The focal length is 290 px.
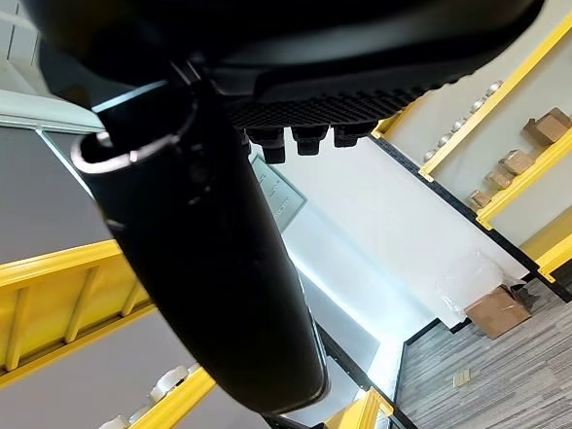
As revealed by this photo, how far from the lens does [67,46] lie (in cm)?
4.4

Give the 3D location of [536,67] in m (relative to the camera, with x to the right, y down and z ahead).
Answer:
(1.365, -0.798, 1.636)

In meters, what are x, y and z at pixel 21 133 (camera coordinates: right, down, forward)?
(-1.332, -0.408, 1.459)

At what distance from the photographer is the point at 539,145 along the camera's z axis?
163.2cm

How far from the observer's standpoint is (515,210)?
1.687 meters

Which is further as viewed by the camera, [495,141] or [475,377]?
[495,141]

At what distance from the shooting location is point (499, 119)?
173.2 cm

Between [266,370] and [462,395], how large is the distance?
5.509 feet

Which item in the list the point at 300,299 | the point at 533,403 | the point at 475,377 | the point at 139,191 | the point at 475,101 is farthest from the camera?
the point at 475,101

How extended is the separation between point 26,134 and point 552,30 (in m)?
2.682

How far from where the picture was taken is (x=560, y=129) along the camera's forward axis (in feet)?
4.630

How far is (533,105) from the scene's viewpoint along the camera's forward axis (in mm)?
1657

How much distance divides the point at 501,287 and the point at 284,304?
1.790 metres

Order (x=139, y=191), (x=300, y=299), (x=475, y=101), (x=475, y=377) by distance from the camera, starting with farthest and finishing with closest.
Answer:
(x=475, y=101) > (x=475, y=377) > (x=300, y=299) > (x=139, y=191)

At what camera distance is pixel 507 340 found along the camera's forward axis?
1.354 meters

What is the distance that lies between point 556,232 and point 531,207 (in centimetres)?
23.7

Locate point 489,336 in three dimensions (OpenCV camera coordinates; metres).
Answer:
(1.029, 0.613, 1.454)

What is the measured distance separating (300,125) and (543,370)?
1.496m

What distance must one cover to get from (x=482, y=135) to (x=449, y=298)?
3.207 ft

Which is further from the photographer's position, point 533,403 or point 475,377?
point 475,377

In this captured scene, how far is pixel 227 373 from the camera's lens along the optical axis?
2.50 inches

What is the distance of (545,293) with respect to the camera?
1.400 meters
